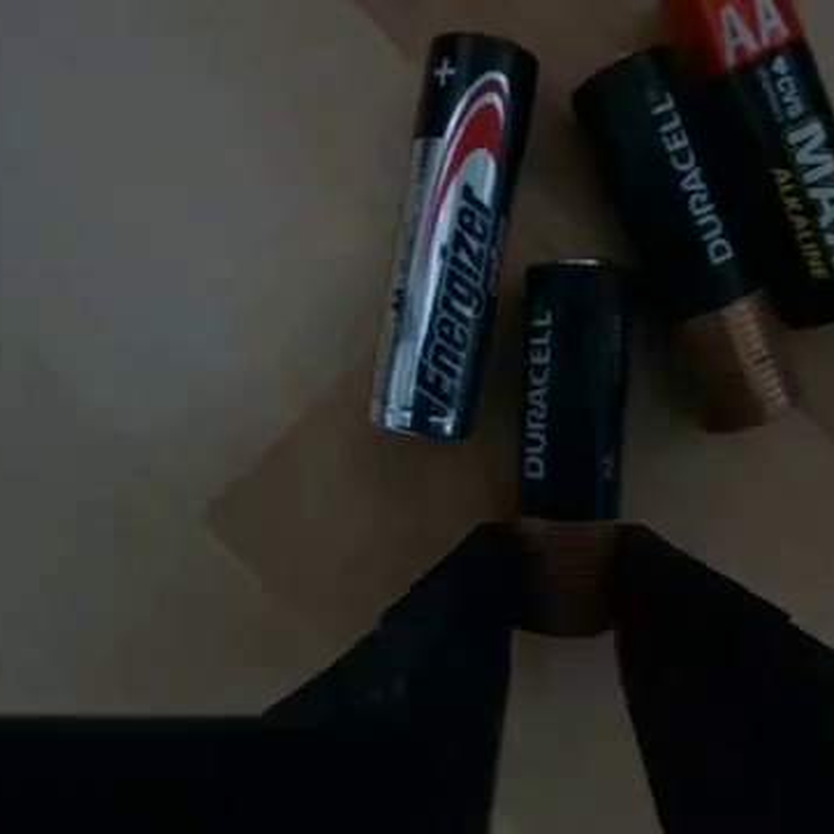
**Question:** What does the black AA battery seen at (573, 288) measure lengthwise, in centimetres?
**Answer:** approx. 3.3cm

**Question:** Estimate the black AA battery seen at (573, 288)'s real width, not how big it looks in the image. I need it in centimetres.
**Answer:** approx. 1.3cm

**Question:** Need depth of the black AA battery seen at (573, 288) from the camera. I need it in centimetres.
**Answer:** approx. 9.6cm

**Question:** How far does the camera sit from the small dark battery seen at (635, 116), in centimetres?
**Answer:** approx. 9.3cm

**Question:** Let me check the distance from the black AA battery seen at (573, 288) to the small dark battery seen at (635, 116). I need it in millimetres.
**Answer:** approx. 22mm

